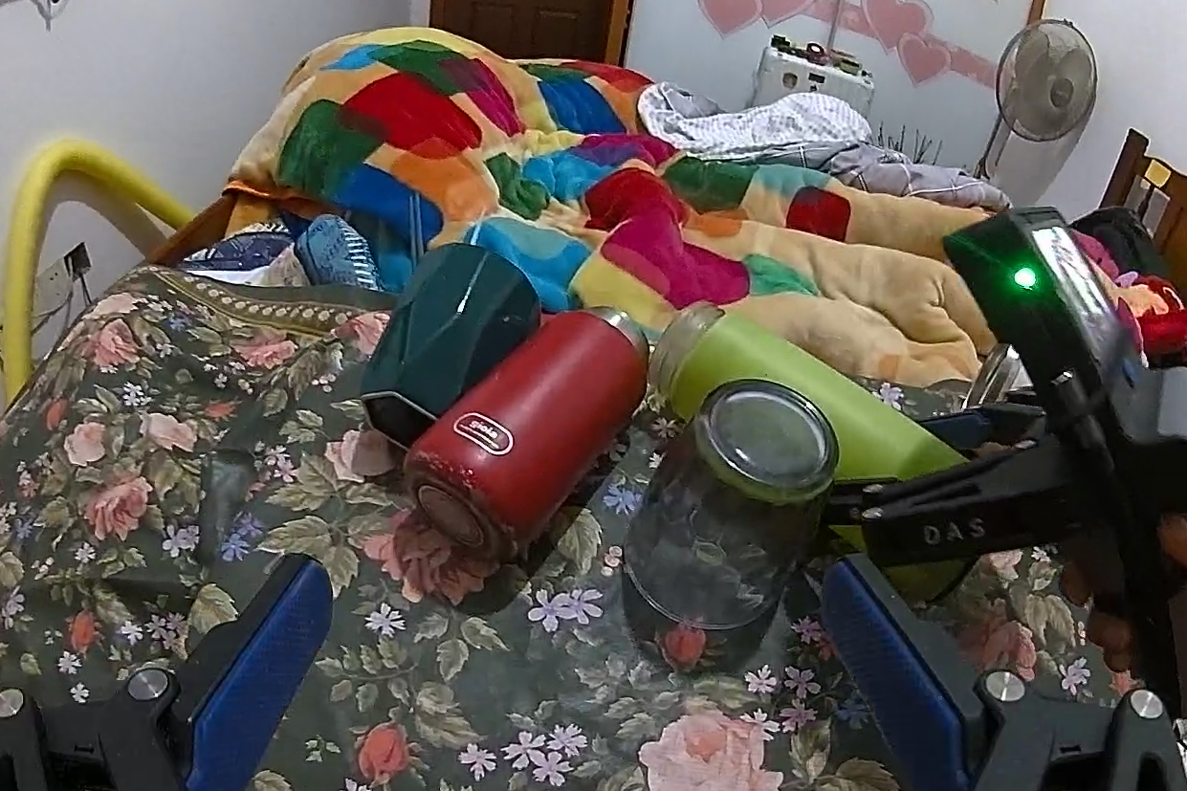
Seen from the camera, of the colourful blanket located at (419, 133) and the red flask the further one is the colourful blanket.
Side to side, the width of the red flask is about 0.056 m.
